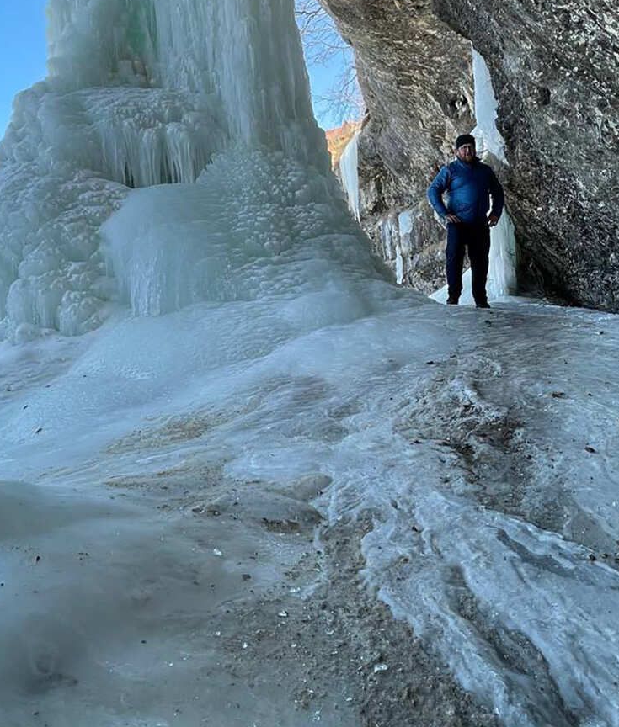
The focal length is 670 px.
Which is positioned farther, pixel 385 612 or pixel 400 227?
pixel 400 227

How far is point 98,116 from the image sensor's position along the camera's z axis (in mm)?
5413

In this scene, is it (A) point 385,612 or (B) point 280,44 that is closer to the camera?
(A) point 385,612

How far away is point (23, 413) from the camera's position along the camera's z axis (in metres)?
3.75

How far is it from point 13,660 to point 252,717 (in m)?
0.46

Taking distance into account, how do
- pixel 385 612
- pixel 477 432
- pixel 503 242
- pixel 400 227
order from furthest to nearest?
pixel 400 227 → pixel 503 242 → pixel 477 432 → pixel 385 612

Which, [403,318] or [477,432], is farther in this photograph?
[403,318]

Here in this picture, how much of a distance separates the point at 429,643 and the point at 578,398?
171 centimetres

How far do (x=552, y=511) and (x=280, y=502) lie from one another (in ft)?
2.84

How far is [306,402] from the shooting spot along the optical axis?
3.22 meters

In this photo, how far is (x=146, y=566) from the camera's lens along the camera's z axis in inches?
64.3

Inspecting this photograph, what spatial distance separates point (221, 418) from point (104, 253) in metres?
2.32

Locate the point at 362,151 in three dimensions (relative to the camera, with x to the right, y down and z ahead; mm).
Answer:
(878, -3509, 11097)

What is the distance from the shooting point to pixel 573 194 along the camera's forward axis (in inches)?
189

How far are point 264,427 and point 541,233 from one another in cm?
371

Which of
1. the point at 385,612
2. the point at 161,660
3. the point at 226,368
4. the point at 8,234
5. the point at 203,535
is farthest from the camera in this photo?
the point at 8,234

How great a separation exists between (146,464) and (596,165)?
3.38 metres

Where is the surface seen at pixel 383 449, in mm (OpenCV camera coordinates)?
(293, 343, 2626)

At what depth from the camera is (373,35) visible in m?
8.80

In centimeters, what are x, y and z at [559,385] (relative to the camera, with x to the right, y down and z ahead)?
(114, 10, 303)

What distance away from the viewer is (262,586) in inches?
65.8

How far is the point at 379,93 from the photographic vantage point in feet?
32.2

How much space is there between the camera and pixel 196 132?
5.49m
